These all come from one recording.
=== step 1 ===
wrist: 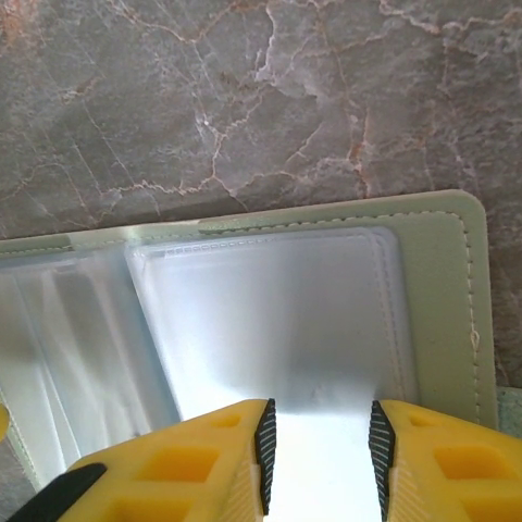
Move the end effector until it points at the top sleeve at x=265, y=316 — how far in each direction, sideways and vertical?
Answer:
left 13 millimeters / up 19 millimeters
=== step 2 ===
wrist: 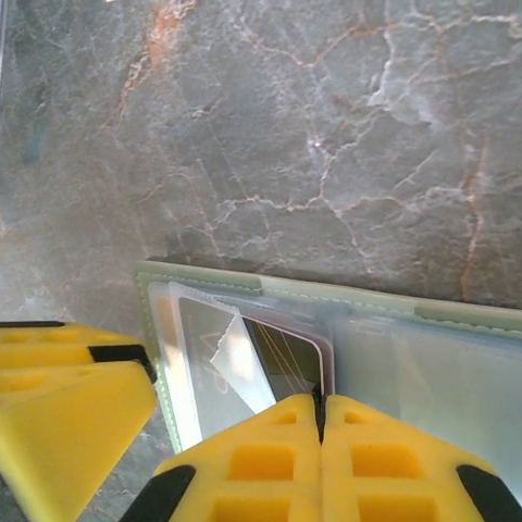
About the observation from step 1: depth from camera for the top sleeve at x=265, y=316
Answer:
around 95 millimeters
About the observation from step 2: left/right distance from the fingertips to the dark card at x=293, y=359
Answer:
left 8 millimeters
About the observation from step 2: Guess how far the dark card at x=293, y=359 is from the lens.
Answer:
around 104 millimeters
